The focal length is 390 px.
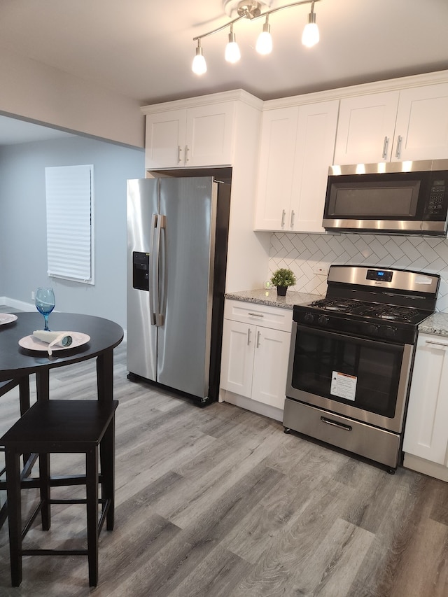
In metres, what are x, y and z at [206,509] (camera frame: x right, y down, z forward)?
(-0.09, 1.08, 1.97)

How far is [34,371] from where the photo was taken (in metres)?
1.22

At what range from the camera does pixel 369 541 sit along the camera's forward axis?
1808mm

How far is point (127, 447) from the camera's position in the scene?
2469mm

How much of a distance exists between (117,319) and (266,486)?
3.07 m

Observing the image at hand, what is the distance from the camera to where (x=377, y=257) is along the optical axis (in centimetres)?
289

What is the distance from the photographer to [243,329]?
3.00 metres

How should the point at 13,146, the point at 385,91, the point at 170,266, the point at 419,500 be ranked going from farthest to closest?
the point at 13,146, the point at 170,266, the point at 385,91, the point at 419,500

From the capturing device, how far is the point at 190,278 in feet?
9.82

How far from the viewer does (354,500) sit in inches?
82.2

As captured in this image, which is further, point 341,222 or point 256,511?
point 341,222

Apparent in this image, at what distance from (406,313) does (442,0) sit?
1.61 meters

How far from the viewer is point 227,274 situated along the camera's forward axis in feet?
10.0

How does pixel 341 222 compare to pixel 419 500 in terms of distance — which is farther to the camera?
pixel 341 222

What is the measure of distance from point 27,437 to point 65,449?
140 millimetres

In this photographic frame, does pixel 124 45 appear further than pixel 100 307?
No

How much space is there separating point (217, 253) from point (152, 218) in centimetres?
61

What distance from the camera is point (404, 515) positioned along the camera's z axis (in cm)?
199

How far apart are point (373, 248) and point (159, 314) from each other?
1.76 m

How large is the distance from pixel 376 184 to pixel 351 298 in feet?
2.80

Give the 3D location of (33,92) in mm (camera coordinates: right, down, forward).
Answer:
(-1293, -1401, 2621)

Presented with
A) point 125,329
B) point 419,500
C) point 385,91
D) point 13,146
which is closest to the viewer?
point 419,500

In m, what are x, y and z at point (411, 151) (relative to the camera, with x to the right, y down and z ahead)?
(1.19, -0.93, 2.44)
